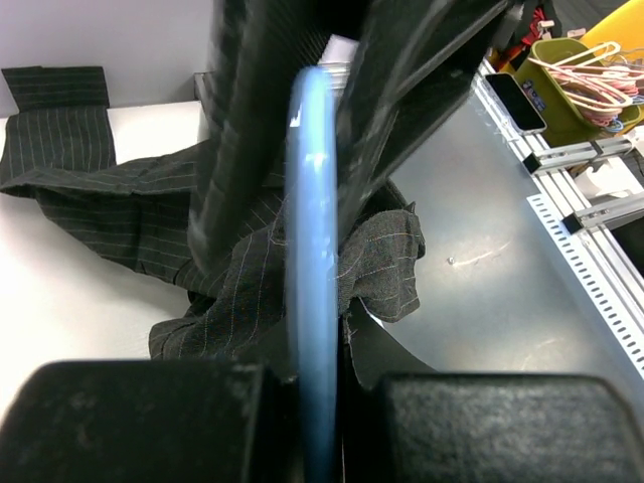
Point to the shirt. Return JSON.
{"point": [131, 201]}

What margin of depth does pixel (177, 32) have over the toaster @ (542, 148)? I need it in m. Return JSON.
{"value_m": null}

Give the pixel coordinates of a white table. Return JSON.
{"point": [60, 312]}

The bare grey metal sheet @ (483, 302) is how far from the camera? I need it in m. Return JSON.
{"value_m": 0.542}

Give me the range from the camera to the slotted rail @ (589, 270). I need it in m. Return JSON.
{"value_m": 0.617}

